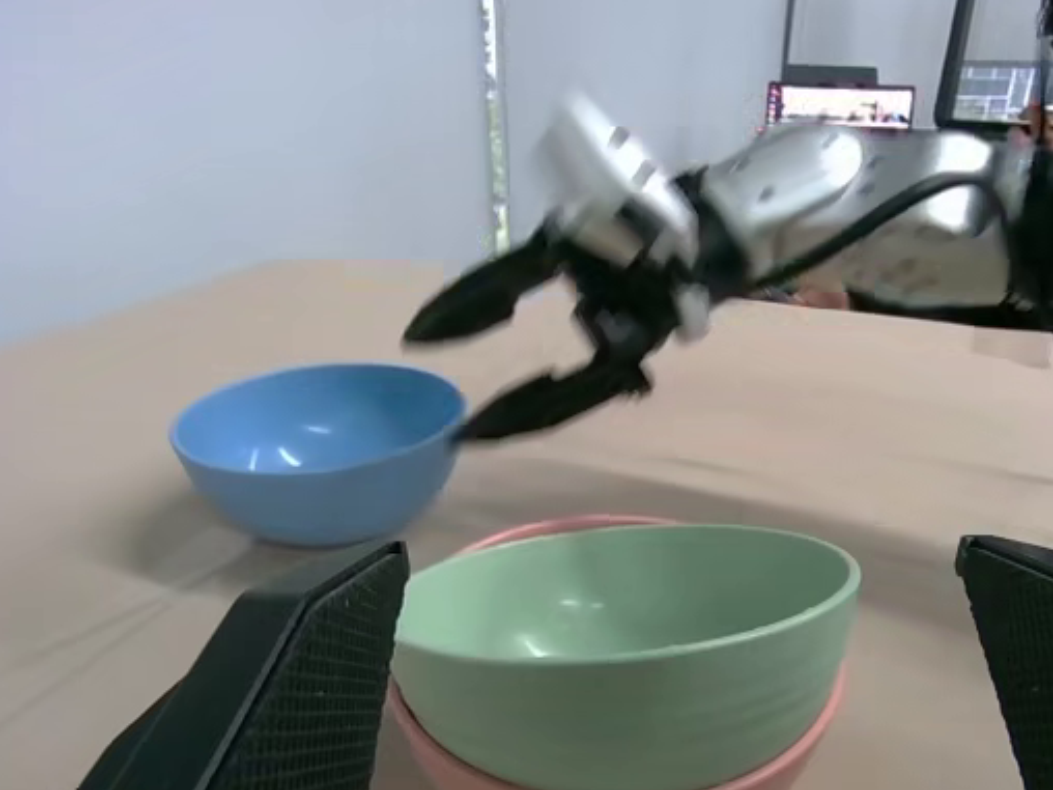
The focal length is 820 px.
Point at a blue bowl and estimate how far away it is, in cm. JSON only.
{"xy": [340, 471], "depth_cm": 34.4}
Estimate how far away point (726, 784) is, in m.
0.195
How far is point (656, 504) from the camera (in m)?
0.420
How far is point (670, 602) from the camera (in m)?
0.286
